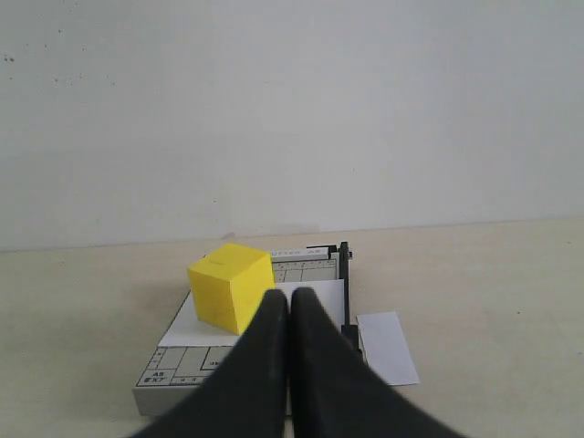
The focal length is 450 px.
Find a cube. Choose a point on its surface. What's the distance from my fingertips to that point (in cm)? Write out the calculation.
Where the fingertips would meet: pixel (288, 318), depth ≈ 12.0 cm
Cube: pixel (230, 280), depth ≈ 41.2 cm
Ahead = object depth − fingertip depth = 41.2 − 12.0 = 29.2 cm
Right of the fingertips ≈ -5.5 cm
Down from the fingertips ≈ 4.2 cm
Total distance = √(ahead² + right² + down²) = √(29.2² + (-5.5)² + 4.2²) = 30.0 cm
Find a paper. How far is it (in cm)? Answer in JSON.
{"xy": [386, 349], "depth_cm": 44.8}
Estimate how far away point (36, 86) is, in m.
0.668
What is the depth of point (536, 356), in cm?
41.3
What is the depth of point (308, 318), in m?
0.098
